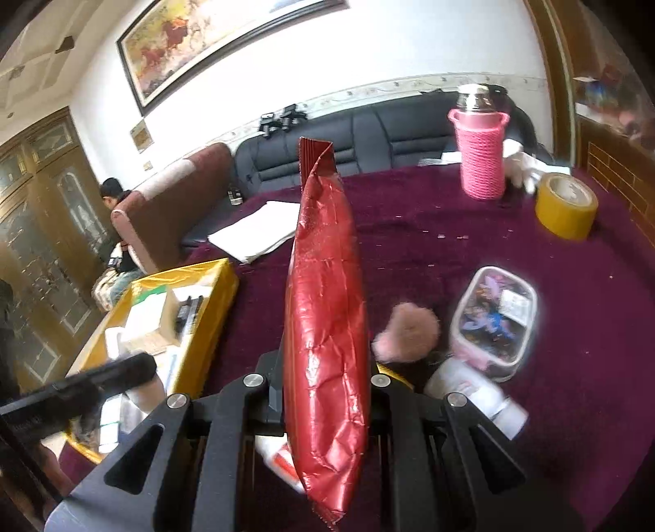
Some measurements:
(1) i need the depth for the spot at (466, 289)
Measure in mm. Just the number.
Solution: 219
(2) Depth check: is the spot at (266, 407) in front of the spot at (376, 237) from the camera's point of view? Yes or no?
Solution: Yes
(3) Who's closer to the camera, the spot at (118, 284) or the spot at (355, 362)?
Solution: spot at (355, 362)
(4) Who's farther from the camera here, the spot at (356, 291) or the spot at (413, 373)?
Solution: spot at (413, 373)
(5) How much is the distance from the spot at (118, 284) to the spot at (356, 291)? Measure in mm. Just the number.
Solution: 1863
(6) Could you tell me how far apart the spot at (376, 237) and the spot at (355, 362) really are? Measure in mm. Just the number.
Solution: 290
(7) What's the length of the vector from the spot at (266, 407) to the spot at (413, 373)? Measure in mm. Just the number.
Solution: 146
